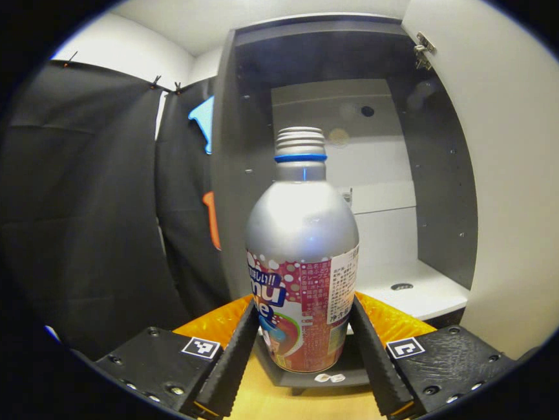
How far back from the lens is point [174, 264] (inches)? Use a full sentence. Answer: The distance from the camera to point [174, 264] comes out to 32.1 inches.
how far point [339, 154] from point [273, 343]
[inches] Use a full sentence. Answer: The real-world distance between point [339, 154] and point [273, 343] is approximately 18.1 inches.
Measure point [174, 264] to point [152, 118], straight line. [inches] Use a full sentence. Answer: The distance from point [174, 264] to point [152, 118] is 30.7 inches.
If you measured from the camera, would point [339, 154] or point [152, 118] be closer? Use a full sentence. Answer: Measured from the camera, the closer of point [339, 154] and point [152, 118] is point [339, 154].
